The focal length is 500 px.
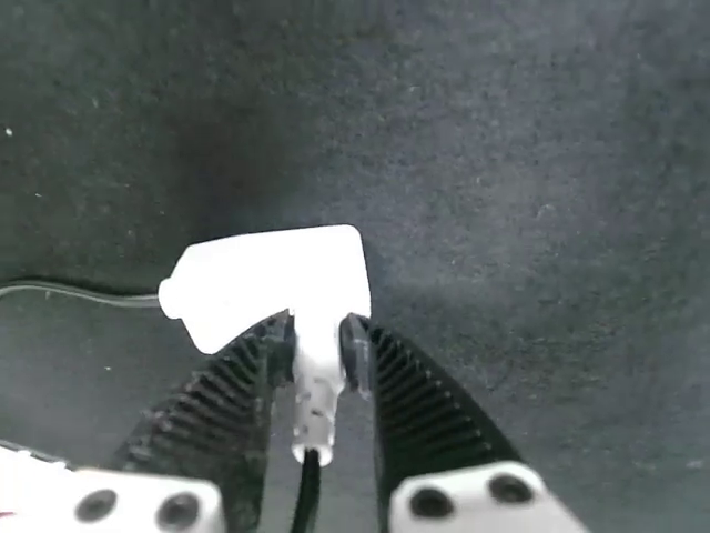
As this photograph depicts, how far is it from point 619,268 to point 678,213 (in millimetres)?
16

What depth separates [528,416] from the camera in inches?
5.58

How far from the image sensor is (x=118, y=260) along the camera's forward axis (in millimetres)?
135

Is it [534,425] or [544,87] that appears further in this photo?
[534,425]

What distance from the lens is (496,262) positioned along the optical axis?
0.372ft

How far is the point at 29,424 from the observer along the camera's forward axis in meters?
0.20

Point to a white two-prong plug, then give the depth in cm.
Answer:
(271, 284), 12.4 cm

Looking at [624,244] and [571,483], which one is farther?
[571,483]

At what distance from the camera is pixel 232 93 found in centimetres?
10.1

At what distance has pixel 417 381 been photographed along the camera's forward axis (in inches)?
4.09

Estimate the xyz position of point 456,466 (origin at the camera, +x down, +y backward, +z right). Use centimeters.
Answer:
(3.4, -8.3, 1.8)

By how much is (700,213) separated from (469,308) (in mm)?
51

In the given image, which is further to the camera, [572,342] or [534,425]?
[534,425]

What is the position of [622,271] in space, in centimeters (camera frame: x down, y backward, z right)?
(0.2, -10.9, 5.9)

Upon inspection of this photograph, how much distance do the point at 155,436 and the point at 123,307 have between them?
0.07m

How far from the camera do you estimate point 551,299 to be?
117mm

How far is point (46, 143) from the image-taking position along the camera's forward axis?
117 millimetres

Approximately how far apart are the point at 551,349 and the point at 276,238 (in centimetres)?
7.3
